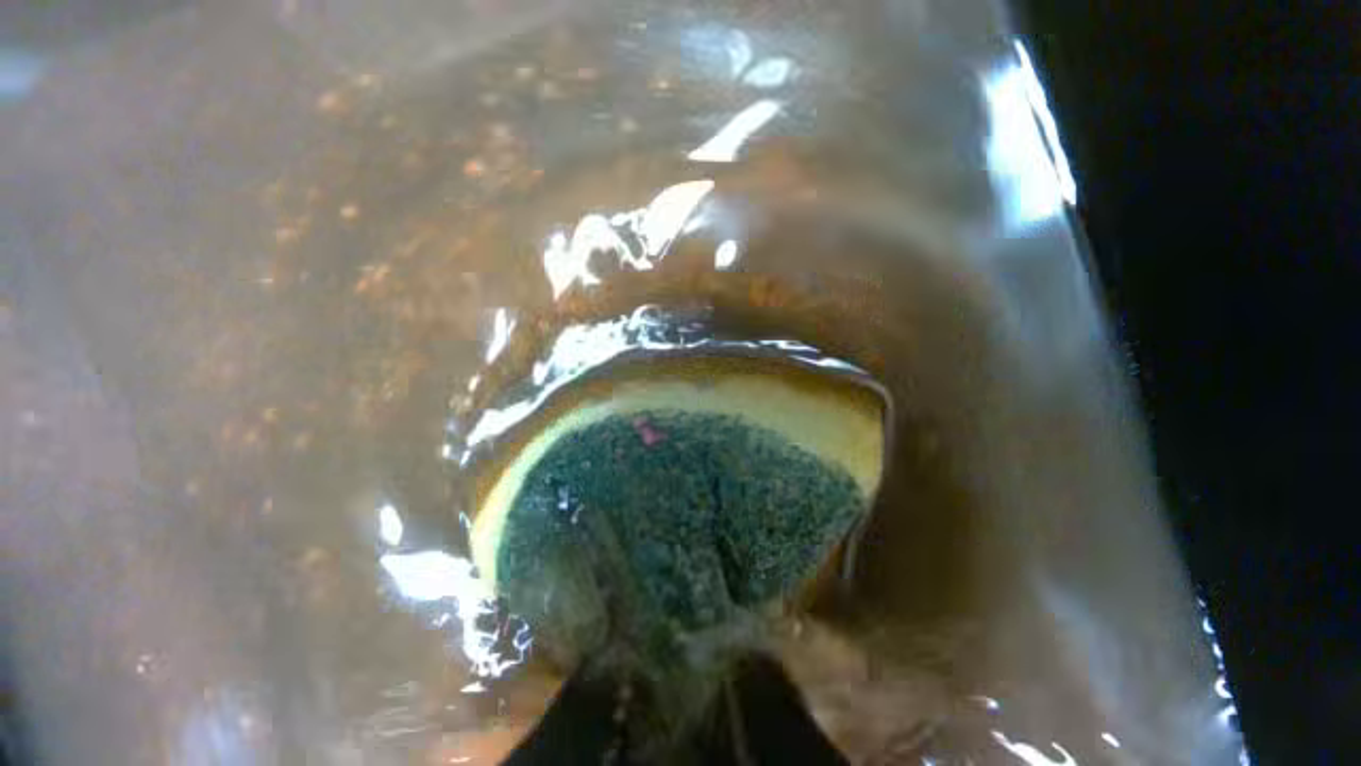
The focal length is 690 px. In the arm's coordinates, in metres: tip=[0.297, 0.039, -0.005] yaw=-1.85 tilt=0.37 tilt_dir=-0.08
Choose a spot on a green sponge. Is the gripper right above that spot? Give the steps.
Green sponge: pixel (681, 501)
Where the gripper would land: (675, 620)
Error right in the image ≈ 0.001 m
Error up in the image ≈ 0.019 m
Image right, in the arm's axes = (cos(yaw), sin(yaw)) = (cos(-1.85), sin(-1.85)) = (-0.276, -0.961)
Image up, in the arm's axes = (-sin(yaw), cos(yaw)) = (0.961, -0.276)
Move = error right × image right + error up × image up = 0.001 × (-0.276, -0.961) + 0.019 × (0.961, -0.276) = (0.018, -0.006) m
Target = tip + move = (0.297, 0.039) + (0.018, -0.006) = (0.315, 0.033) m
Length of the move = √(0.018² + (-0.006)²) = 0.019 m
Lined up (within 0.02 m)? 0.019 < 0.02, so yes
